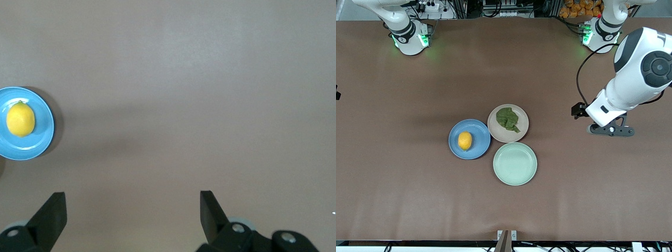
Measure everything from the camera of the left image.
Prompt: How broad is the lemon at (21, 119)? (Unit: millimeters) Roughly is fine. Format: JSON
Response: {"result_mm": 68}

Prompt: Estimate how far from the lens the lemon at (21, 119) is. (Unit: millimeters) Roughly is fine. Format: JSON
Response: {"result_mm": 555}

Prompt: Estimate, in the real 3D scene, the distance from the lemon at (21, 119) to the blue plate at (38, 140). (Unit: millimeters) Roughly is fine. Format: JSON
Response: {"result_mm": 86}

